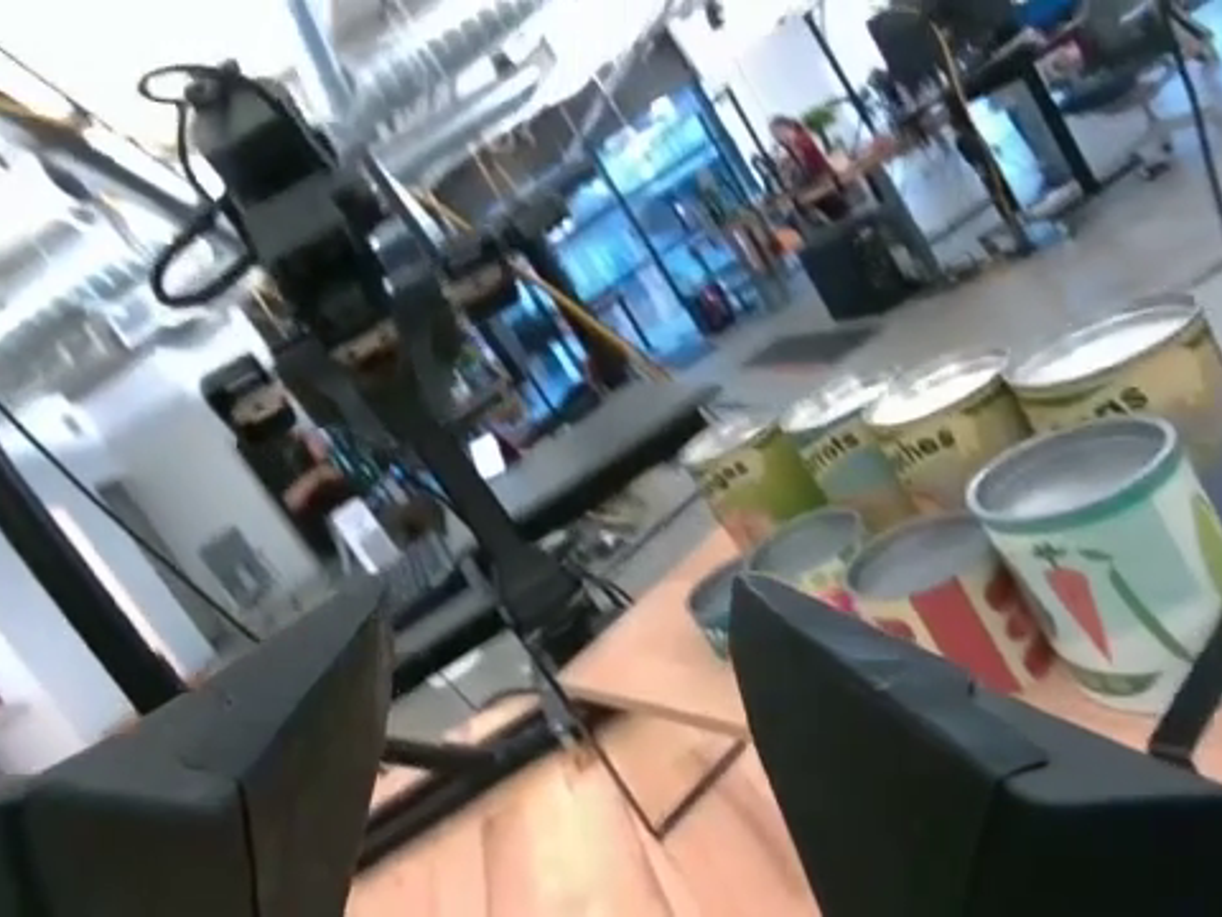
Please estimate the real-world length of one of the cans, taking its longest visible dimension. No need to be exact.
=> 4 in
